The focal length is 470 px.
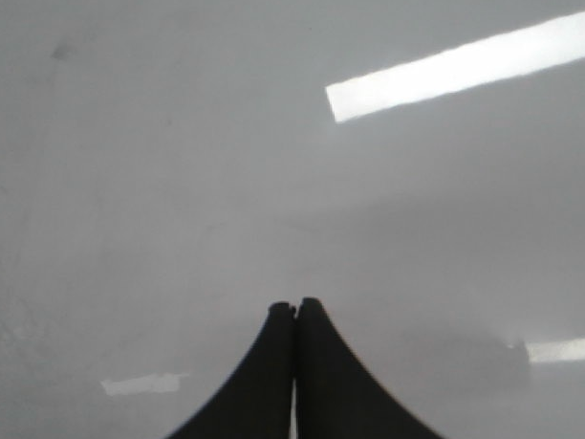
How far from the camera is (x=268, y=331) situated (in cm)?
9.7

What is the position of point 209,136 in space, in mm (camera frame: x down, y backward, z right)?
(-55, -308, -54)

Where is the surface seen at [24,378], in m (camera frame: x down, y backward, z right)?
(0.106, -0.322, -0.180)

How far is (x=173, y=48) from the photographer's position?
0.334m

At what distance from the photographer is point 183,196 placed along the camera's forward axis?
11.97 inches

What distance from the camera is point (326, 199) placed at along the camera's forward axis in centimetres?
27.4

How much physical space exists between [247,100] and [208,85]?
32 mm

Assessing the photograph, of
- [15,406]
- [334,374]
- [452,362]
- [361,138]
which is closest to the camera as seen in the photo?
[334,374]

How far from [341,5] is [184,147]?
13.7 centimetres

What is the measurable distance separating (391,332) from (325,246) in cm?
5.9

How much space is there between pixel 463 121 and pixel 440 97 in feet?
0.066

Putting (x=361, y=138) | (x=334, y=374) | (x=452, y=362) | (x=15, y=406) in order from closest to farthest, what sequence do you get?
(x=334, y=374)
(x=452, y=362)
(x=361, y=138)
(x=15, y=406)

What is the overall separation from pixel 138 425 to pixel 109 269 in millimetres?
98

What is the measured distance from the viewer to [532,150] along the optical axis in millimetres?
246

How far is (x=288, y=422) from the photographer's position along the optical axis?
2.66 inches

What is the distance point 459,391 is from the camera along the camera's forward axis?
24.0cm

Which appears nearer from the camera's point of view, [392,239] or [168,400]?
[392,239]

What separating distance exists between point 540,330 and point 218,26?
10.75 inches

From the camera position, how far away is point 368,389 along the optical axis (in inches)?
3.02

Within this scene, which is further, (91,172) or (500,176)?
(91,172)

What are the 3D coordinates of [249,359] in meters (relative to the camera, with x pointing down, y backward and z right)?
(0.026, -0.087, -0.008)

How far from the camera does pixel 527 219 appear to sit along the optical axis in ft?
0.790

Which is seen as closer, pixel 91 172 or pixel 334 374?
pixel 334 374
